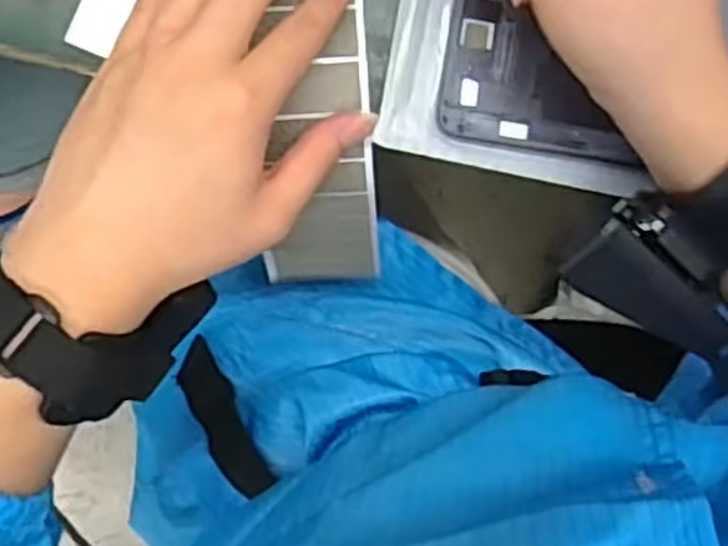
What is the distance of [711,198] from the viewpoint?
11.67 inches

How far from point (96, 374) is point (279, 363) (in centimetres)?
20.0

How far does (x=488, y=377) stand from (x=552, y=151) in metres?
0.132

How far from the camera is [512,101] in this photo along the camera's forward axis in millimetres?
354

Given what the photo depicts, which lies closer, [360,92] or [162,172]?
[162,172]

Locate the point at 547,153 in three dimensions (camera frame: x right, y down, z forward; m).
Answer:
(0.076, -0.049, 0.356)

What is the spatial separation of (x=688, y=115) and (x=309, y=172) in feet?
0.458

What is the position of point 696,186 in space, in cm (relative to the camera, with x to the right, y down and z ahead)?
(11.4, -3.0, 29.7)

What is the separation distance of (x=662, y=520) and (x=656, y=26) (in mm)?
145

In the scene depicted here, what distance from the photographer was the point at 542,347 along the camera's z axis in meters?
0.471

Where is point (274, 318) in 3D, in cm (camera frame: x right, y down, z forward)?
(-5.0, 2.4, 51.9)

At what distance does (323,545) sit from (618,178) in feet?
0.594

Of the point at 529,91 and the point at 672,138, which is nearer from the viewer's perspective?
the point at 672,138

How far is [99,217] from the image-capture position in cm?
30.4

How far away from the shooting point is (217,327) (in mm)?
529

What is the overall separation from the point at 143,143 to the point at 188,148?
0.050ft

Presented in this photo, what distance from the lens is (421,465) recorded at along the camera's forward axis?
32.6 cm

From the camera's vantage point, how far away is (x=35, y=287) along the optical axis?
0.308 metres

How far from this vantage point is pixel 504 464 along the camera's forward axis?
0.327 metres

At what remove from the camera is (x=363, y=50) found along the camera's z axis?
0.350 metres
